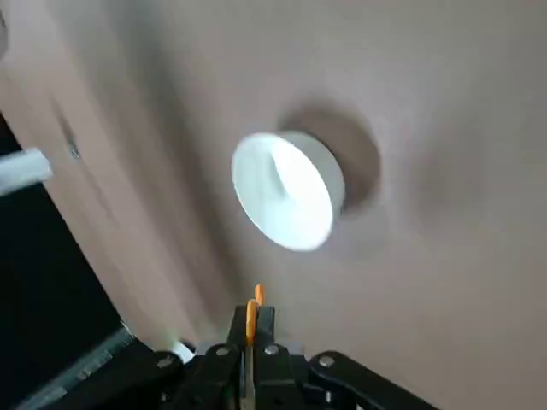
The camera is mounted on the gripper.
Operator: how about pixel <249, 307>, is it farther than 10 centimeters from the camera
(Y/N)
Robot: Y
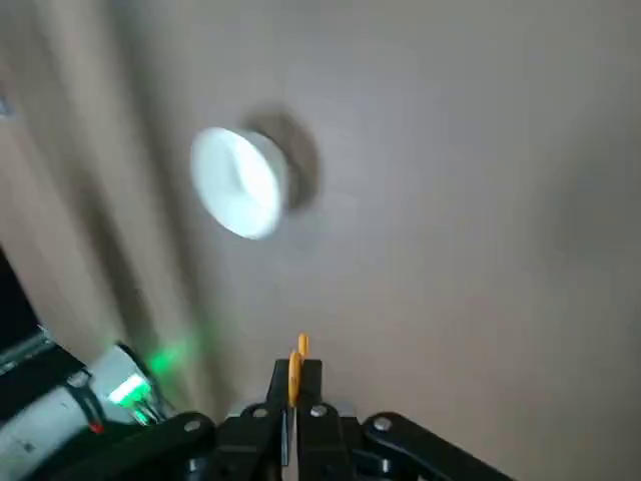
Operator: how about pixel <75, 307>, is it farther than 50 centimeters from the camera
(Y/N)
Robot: Y
